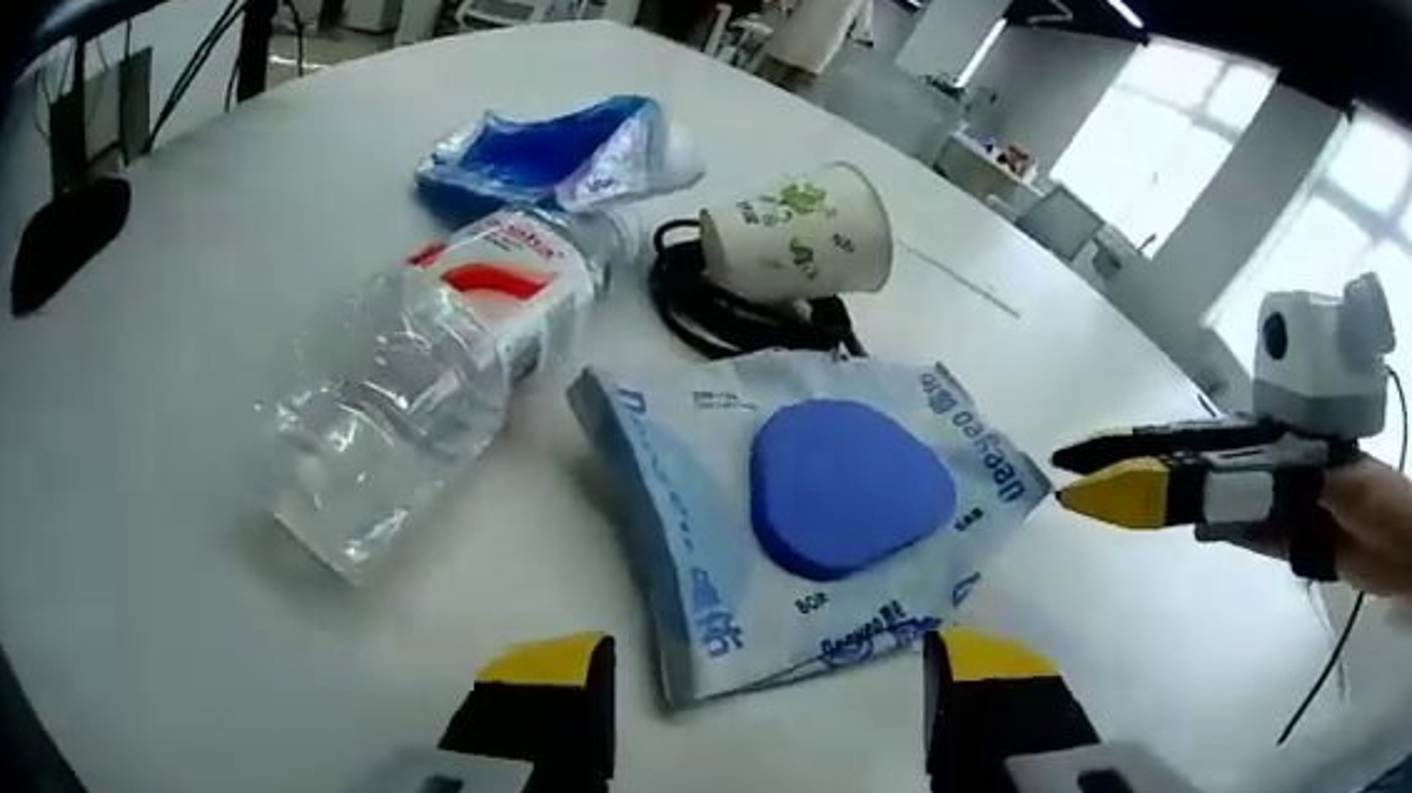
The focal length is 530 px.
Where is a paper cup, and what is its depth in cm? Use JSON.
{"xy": [812, 238], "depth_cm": 23.1}
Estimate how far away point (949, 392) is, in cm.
28.0
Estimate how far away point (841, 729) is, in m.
0.142
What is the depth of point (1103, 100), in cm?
327.1
